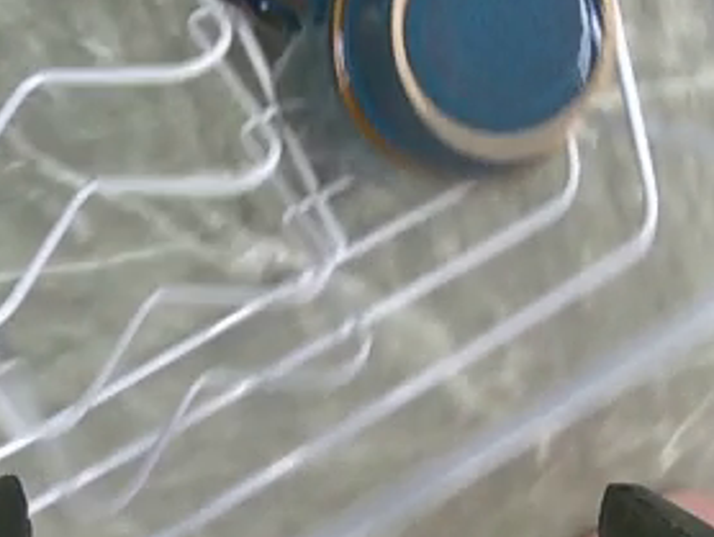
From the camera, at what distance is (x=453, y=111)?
0.693ft

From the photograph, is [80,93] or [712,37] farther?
[712,37]

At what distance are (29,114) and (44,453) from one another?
0.348ft

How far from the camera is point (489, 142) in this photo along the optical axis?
0.214 meters

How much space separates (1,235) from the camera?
288 millimetres

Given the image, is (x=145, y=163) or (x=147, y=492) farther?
(x=147, y=492)

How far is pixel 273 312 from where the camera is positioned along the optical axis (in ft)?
1.078

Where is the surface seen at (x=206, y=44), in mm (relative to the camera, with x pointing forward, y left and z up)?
(294, 43, 63)

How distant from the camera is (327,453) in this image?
354 millimetres

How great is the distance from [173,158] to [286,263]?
5.0 cm

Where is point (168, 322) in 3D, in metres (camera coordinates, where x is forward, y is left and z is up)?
(0.316, 0.059, -0.017)

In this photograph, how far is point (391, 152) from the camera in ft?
0.742

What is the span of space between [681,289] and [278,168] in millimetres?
173

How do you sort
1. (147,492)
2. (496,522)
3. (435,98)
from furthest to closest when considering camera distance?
(496,522)
(147,492)
(435,98)

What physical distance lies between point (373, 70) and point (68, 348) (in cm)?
14.7

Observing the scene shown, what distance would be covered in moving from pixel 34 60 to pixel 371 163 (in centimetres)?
10.5

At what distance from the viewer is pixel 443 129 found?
21.1 centimetres

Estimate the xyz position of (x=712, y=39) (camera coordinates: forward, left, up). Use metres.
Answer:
(0.359, -0.122, 0.078)

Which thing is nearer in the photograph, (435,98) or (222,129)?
(435,98)

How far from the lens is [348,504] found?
0.365 m

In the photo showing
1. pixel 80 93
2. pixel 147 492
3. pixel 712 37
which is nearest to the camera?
pixel 80 93

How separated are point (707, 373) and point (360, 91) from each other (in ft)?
0.834

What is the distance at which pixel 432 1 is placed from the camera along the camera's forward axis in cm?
20.8
